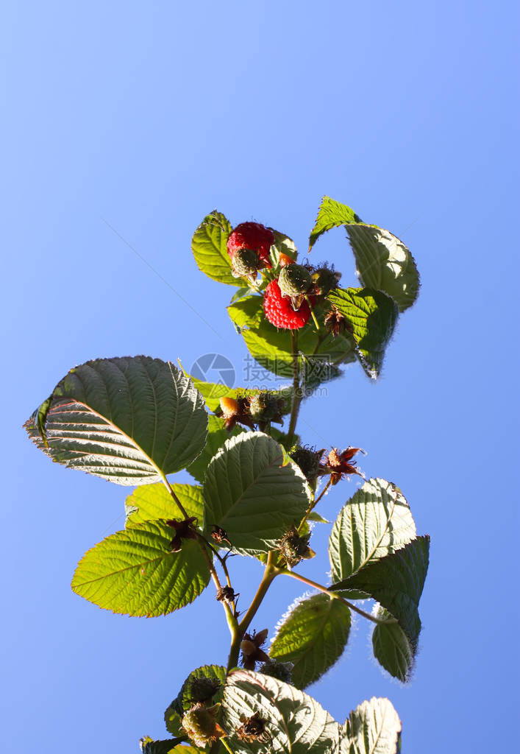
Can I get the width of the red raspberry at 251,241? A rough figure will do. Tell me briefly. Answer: That'd be about 2 centimetres.
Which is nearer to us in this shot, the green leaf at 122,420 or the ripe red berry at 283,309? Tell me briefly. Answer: The green leaf, by the look of it.
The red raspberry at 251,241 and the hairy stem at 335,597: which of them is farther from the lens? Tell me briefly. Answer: Probably the red raspberry.
